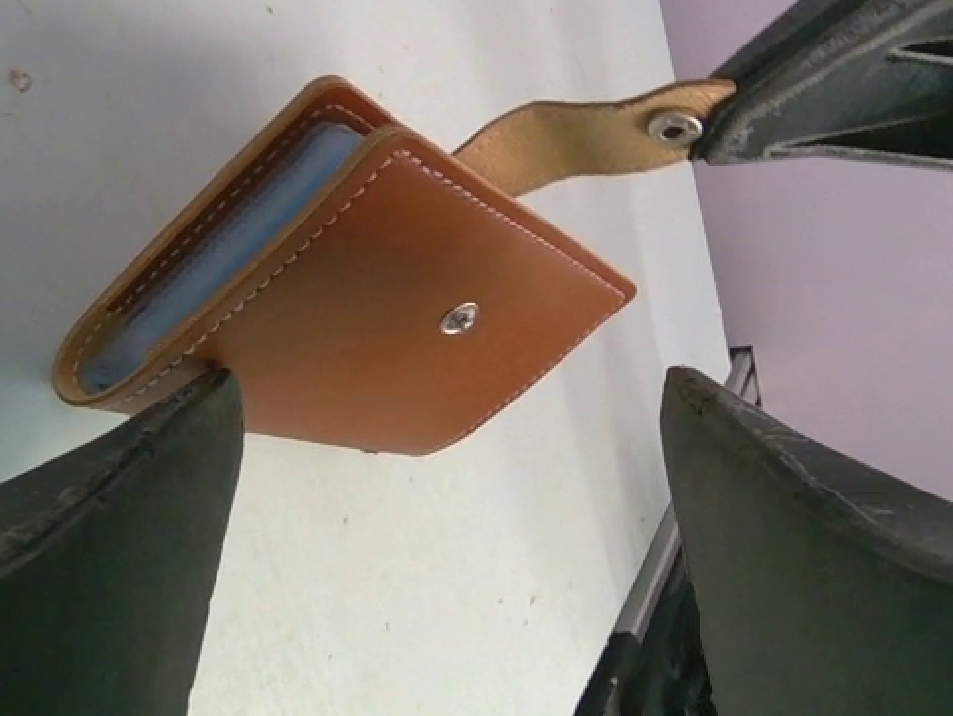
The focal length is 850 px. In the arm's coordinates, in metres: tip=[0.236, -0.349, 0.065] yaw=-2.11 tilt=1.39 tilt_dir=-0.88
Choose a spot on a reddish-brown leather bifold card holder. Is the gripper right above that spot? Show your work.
Reddish-brown leather bifold card holder: pixel (352, 275)
Spot straight below the gripper: (304, 404)
Error right in the picture ~ -0.017 m (as if seen from straight overhead; perspective puts the point's pixel right of the landing spot)
Error up in the picture ~ 0.018 m
Picture right, in the arm's axes = (cos(yaw), sin(yaw)) = (cos(-2.11), sin(-2.11)) = (-0.513, -0.858)
Picture up, in the arm's axes = (-sin(yaw), cos(yaw)) = (0.858, -0.513)
Move = error right * picture right + error up * picture up = -0.017 * (-0.513, -0.858) + 0.018 * (0.858, -0.513) = (0.024, 0.005) m
Goal = tip + move = (0.236, -0.349) + (0.024, 0.005) = (0.260, -0.344) m
Length of the move = sqrt(0.024**2 + 0.005**2) = 0.025 m
Lined up (within 0.02 m)? 0.025 >= 0.02, so no
